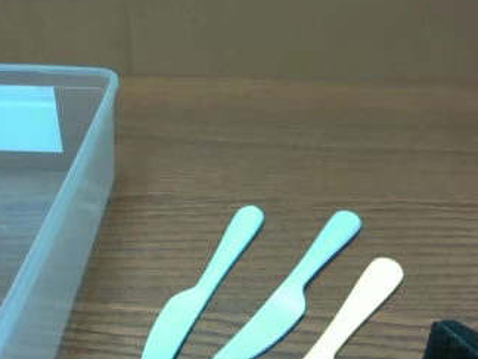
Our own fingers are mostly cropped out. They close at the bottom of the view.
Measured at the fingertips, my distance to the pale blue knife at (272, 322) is twenty-two centimetres.
